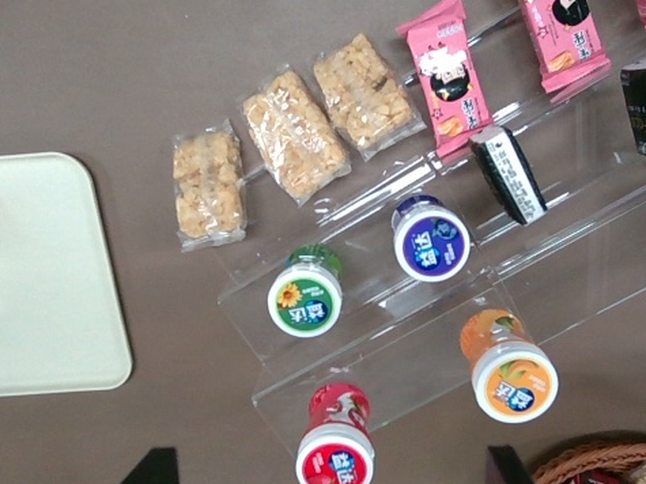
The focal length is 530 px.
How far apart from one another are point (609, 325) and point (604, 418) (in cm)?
11.8

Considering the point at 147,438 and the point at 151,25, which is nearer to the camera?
the point at 151,25

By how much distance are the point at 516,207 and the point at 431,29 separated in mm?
168

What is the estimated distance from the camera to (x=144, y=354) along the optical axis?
60.9 cm

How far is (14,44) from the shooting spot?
54.3 centimetres

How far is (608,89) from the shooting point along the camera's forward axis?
495mm

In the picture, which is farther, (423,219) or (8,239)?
(8,239)

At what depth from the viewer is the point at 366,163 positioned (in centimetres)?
53.5

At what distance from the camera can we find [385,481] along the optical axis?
2.041 ft

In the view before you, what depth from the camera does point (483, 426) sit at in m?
0.593

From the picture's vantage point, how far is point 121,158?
560mm

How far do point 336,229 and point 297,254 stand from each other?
0.354 feet

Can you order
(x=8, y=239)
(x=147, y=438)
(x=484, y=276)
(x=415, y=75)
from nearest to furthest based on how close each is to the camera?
(x=484, y=276) < (x=415, y=75) < (x=8, y=239) < (x=147, y=438)

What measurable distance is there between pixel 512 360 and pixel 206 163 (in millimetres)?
336

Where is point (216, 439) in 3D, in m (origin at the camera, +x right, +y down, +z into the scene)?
(-0.126, 0.238, 0.628)

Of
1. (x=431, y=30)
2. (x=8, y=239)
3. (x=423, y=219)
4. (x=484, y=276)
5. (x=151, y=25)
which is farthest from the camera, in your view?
(x=8, y=239)

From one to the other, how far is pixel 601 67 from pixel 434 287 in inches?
9.86

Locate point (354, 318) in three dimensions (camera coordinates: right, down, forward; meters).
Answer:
(0.035, 0.085, 0.574)

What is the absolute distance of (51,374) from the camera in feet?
2.041

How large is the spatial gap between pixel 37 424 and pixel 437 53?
61.1 centimetres

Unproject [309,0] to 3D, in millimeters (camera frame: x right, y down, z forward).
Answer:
(-12, -227, 507)

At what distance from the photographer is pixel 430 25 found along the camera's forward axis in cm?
44.1

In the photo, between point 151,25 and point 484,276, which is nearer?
point 484,276
